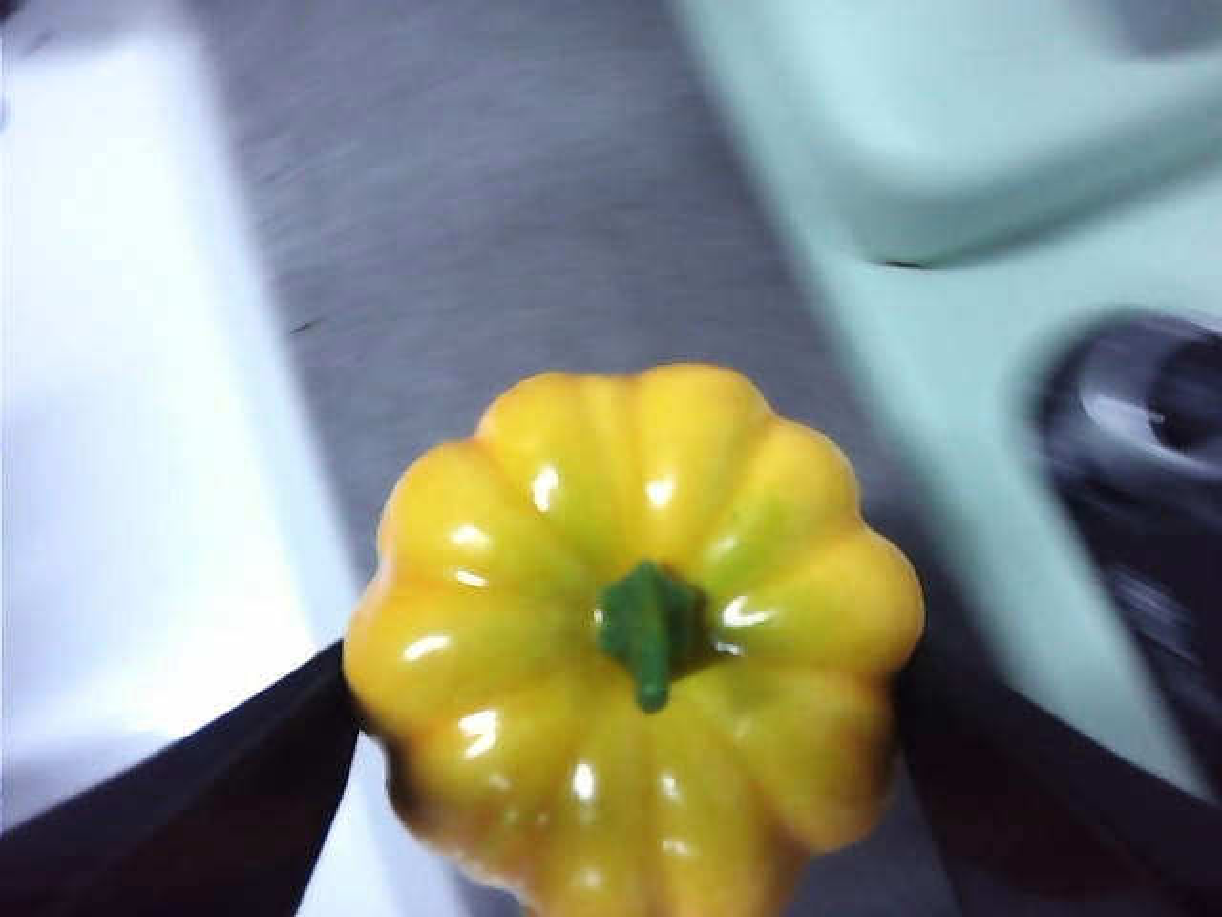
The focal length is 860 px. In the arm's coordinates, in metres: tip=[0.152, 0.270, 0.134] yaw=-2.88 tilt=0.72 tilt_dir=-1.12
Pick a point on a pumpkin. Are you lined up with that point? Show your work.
Pumpkin: pixel (638, 640)
Spot straight below the gripper: (633, 662)
Gap right in the image ~ 0.004 m
Gap up in the image ~ 0.000 m
Image right, in the arm's axes = (cos(yaw), sin(yaw)) = (cos(-2.88), sin(-2.88)) = (-0.966, -0.259)
Image up, in the arm's axes = (-sin(yaw), cos(yaw)) = (0.259, -0.966)
Move = gap right * image right + gap up * image up = 0.004 * (-0.966, -0.259) + 0.000 * (0.259, -0.966) = (-0.004, -0.001) m
Target = tip + move = (0.152, 0.270) + (-0.004, -0.001) = (0.148, 0.269) m
Length of the move = sqrt((-0.004)**2 + (-0.001)**2) = 0.004 m
Lined up (within 0.02 m)? 0.004 < 0.02, so yes
